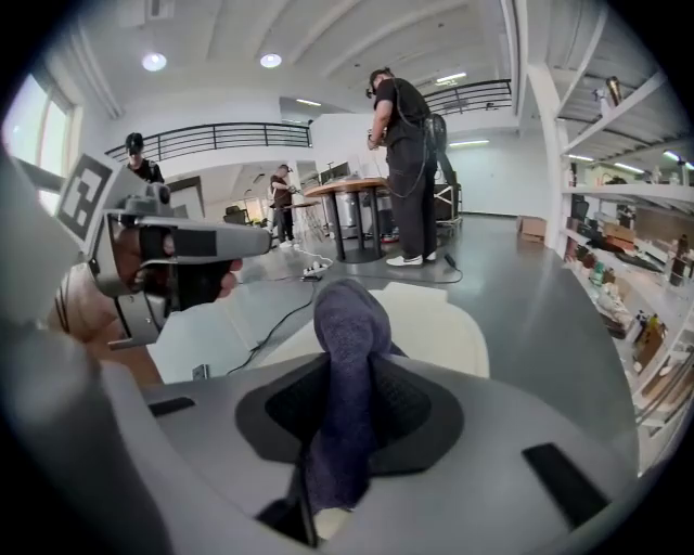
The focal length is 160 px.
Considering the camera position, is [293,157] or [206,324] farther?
[293,157]

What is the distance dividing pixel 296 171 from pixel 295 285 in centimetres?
493.7

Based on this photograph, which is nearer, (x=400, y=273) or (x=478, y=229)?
(x=400, y=273)

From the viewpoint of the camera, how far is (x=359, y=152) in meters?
3.531

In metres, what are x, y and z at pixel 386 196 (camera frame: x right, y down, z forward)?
(0.503, -0.992, 2.011)

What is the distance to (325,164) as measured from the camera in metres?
4.386

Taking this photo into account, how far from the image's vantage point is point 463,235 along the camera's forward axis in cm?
210.6

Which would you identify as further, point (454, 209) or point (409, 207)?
point (454, 209)

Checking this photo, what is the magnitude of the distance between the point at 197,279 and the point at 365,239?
2505 mm

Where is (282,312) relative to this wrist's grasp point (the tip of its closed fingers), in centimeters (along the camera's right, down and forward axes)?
(-41.0, 20.5, 87.2)

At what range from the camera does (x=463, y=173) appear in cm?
390.8

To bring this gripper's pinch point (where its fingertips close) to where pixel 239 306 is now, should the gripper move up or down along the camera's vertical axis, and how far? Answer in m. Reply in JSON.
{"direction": "down", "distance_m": 0.212}

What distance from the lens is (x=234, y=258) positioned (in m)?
0.116

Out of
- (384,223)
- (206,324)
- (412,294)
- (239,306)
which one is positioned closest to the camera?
(412,294)

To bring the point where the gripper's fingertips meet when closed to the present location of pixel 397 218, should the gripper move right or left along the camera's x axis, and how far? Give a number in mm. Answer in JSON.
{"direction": "right", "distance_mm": 391}

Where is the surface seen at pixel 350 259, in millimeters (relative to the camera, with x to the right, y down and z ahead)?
(27, -137, 1775)

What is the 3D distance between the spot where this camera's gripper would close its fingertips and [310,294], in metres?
1.091

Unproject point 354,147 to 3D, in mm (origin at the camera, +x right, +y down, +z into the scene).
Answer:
(147, -3161, 3578)

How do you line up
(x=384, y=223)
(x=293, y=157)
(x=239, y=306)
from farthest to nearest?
(x=293, y=157)
(x=384, y=223)
(x=239, y=306)

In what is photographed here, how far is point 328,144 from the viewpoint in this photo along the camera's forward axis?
13.369ft

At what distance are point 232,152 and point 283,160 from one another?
1.560 meters

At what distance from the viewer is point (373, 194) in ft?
4.842

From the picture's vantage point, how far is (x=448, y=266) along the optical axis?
1.259 meters

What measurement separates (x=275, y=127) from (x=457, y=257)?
625.4cm

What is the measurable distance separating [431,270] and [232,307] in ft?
4.359

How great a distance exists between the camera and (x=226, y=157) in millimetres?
3367

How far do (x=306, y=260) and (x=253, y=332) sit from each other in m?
1.255
